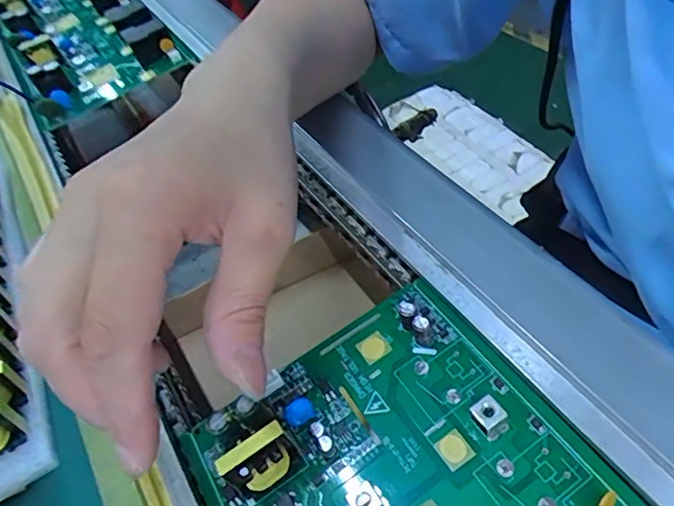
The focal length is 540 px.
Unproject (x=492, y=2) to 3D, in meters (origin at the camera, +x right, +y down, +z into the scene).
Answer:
(0.084, -0.134, 0.285)

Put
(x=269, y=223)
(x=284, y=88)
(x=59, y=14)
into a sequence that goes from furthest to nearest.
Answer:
(x=59, y=14), (x=284, y=88), (x=269, y=223)

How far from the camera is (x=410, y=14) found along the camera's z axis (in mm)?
310

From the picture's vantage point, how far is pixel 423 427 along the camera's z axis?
203 millimetres

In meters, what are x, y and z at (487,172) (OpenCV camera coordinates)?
(0.266, -0.141, 0.934)

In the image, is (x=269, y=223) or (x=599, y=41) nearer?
(x=269, y=223)

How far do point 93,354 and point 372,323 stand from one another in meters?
0.120

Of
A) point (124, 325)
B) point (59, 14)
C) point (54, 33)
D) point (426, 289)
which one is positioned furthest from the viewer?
point (59, 14)

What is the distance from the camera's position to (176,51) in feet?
1.419

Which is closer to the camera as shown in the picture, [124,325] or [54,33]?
[124,325]

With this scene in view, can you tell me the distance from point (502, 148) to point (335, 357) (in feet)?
2.744

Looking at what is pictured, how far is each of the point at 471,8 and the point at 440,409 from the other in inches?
8.25

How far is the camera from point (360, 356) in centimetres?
22.8

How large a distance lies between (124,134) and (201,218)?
423mm

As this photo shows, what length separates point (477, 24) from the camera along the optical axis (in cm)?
29.9

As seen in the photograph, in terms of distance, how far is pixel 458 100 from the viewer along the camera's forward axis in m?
1.112

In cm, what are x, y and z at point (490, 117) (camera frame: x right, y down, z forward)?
(30.0, -26.4, 103.8)

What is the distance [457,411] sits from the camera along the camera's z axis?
20.3 centimetres

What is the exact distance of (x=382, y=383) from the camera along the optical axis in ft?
0.716

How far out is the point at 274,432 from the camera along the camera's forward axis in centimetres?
19.2

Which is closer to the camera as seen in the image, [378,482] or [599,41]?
[378,482]

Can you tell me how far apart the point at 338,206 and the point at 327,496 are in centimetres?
14.8

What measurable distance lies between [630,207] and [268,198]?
0.165m
